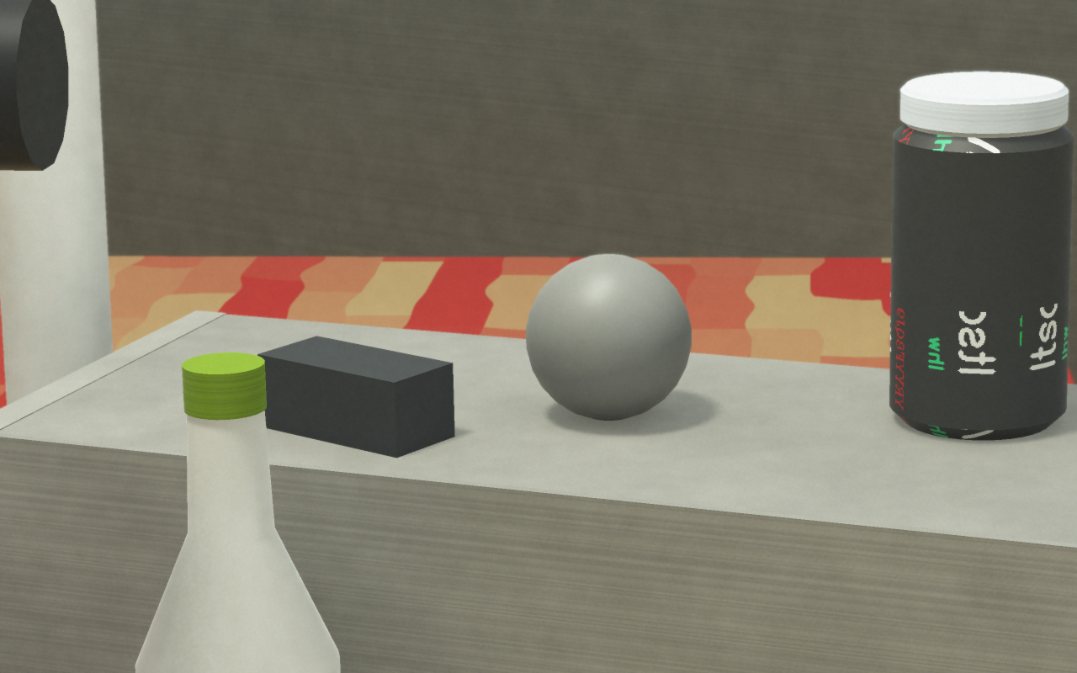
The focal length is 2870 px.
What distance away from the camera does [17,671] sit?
1178 millimetres

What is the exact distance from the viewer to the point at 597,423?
3.789 ft

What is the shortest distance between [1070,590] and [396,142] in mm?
4015

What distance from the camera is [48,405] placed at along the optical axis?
3.921ft

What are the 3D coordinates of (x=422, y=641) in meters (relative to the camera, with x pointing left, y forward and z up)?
(0.044, 1.104, -0.117)

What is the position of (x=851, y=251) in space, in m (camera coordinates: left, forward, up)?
(-0.489, 4.490, 0.132)

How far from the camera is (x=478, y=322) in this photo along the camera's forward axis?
2.299m

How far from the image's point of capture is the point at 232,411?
103.0cm

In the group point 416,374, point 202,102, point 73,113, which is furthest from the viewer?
point 202,102

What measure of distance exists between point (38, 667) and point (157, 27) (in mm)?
4152

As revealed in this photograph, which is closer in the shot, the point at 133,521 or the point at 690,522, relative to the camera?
the point at 690,522

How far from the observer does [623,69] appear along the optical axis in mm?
4663

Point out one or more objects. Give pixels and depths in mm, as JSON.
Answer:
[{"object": "ball", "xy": [608, 336], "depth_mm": 1121}, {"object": "block", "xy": [359, 395], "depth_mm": 1120}]

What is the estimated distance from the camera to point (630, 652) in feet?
3.517

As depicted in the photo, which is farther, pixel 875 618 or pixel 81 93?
pixel 81 93

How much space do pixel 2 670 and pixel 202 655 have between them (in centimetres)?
17.6

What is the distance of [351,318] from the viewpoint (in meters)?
2.320

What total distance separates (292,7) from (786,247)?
3.447ft
